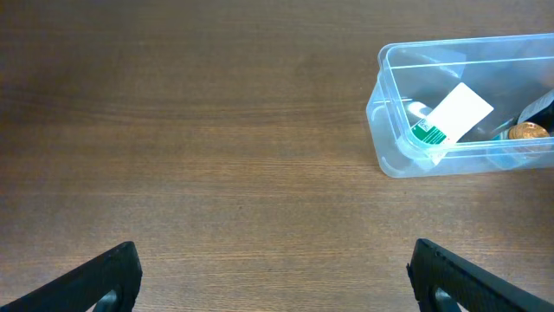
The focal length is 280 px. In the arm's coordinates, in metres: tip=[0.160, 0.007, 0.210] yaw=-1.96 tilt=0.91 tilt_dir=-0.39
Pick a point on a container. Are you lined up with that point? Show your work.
Container: pixel (503, 65)
Spot straight below the gripper: (274, 280)
Offset right in the picture ≈ 0.285 m
Offset up in the picture ≈ 0.246 m
Picture right, in the arm's axes = (cos(yaw), sin(yaw)) = (cos(-1.96), sin(-1.96)) = (-0.379, -0.925)
Picture up, in the arm's axes = (-sin(yaw), cos(yaw)) = (0.925, -0.379)
Move = offset right · picture right + offset up · picture up = 0.285 · (-0.379, -0.925) + 0.246 · (0.925, -0.379) = (0.120, -0.357) m
New position = tip + move = (0.160, 0.007) + (0.120, -0.357) = (0.280, -0.350) m
Distance to move = √(0.120² + (-0.357)²) = 0.377 m
Lined up (within 0.02 m)? 0.377 ≥ 0.02, so no
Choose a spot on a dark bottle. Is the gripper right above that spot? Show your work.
Dark bottle: pixel (537, 113)
Spot straight below the gripper: (274, 280)
Offset right in the picture ≈ 0.320 m
Offset up in the picture ≈ 0.186 m
Picture right, in the arm's axes = (cos(yaw), sin(yaw)) = (cos(-1.96), sin(-1.96)) = (-0.379, -0.925)
Picture up, in the arm's axes = (-sin(yaw), cos(yaw)) = (0.925, -0.379)
Move = offset right · picture right + offset up · picture up = 0.320 · (-0.379, -0.925) + 0.186 · (0.925, -0.379) = (0.051, -0.366) m
New position = tip + move = (0.160, 0.007) + (0.051, -0.366) = (0.211, -0.359) m
Distance to move = √(0.051² + (-0.366)²) = 0.370 m
Lined up (within 0.02 m)? 0.370 ≥ 0.02, so no
